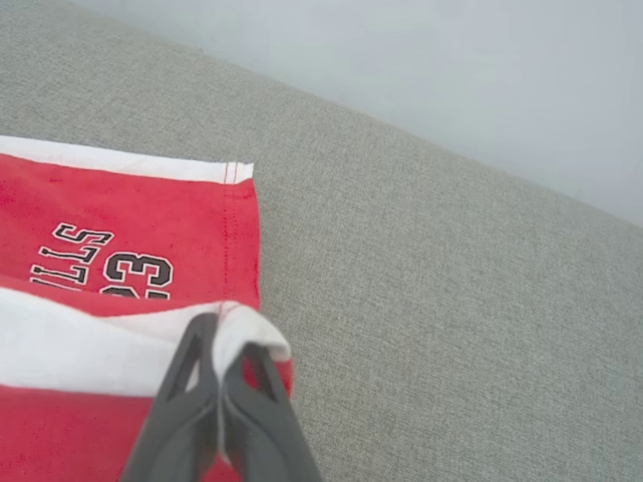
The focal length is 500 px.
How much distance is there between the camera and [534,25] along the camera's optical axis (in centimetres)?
45.6

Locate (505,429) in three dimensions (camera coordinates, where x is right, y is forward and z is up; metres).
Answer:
(0.088, 0.240, -0.090)

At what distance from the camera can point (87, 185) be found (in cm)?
24.9

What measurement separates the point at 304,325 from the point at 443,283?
0.091m

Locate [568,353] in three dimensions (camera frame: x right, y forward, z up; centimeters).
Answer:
(13.4, 28.6, -6.2)

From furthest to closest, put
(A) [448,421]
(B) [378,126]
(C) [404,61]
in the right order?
(C) [404,61], (B) [378,126], (A) [448,421]

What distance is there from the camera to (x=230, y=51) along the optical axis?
524 mm

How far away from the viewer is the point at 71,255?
22.0cm

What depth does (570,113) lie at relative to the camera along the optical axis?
49.6cm

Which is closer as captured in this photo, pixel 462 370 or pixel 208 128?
pixel 462 370

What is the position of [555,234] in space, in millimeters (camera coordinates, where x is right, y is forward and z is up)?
(153, 357, 2)

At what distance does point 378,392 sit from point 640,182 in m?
0.419

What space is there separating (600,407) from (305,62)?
0.397 metres

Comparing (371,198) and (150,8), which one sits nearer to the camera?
(371,198)

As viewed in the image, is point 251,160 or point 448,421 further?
point 251,160

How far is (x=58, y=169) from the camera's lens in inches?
9.78

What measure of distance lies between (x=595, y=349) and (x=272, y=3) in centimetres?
39.6

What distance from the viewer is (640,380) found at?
29.4 centimetres

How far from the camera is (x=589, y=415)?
0.263 meters

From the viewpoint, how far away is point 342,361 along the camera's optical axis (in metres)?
0.232

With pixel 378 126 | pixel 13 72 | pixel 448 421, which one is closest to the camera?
pixel 448 421

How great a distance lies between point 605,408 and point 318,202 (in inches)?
7.42

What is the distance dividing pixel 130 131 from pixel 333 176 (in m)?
0.125
